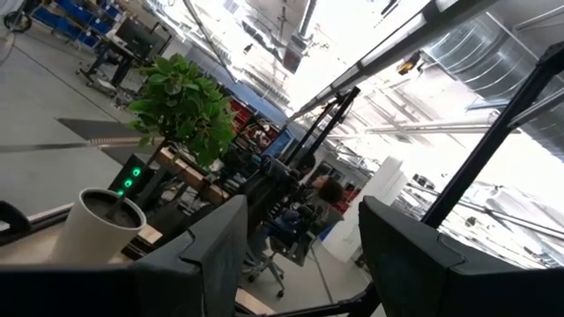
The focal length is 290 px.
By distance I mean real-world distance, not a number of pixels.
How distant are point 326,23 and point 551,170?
2948 millimetres

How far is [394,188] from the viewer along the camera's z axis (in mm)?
4734

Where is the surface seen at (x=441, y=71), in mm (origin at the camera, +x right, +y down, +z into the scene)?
(1688, -952, 3027)

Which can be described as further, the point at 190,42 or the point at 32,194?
the point at 190,42

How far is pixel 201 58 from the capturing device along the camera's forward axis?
520.8cm

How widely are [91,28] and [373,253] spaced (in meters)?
6.644

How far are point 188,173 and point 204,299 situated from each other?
65.89 inches

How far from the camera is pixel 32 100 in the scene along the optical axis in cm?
319.3

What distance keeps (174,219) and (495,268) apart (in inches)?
97.36

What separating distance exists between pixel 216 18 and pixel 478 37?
4267 millimetres

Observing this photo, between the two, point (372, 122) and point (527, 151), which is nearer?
point (527, 151)

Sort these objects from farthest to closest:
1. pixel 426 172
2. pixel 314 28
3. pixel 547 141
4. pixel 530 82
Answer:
1. pixel 426 172
2. pixel 314 28
3. pixel 547 141
4. pixel 530 82

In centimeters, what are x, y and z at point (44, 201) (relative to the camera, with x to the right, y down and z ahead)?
(-172.1, 29.1, 202.5)

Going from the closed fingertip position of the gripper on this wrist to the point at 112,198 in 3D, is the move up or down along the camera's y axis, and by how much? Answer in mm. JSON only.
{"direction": "down", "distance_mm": 60}

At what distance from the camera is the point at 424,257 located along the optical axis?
0.212ft

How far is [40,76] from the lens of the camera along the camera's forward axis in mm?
3956

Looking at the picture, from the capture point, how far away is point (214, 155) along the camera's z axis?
553 millimetres

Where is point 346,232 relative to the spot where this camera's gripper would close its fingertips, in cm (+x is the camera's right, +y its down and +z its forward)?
(109.7, 125.8, 492.9)

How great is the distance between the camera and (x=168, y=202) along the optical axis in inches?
99.37

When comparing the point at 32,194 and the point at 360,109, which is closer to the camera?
the point at 32,194

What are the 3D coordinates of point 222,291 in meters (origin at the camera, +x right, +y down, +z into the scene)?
(-0.016, 0.034, 0.073)

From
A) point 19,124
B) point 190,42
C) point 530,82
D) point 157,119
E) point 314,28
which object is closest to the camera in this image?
point 157,119

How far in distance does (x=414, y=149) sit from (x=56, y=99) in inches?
206.53

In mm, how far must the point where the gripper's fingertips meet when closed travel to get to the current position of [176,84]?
446

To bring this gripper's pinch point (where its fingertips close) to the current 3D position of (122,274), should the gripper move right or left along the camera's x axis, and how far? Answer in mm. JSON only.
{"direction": "left", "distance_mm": 30}

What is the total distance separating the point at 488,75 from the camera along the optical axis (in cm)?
217.1

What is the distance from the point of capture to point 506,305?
0.146ft
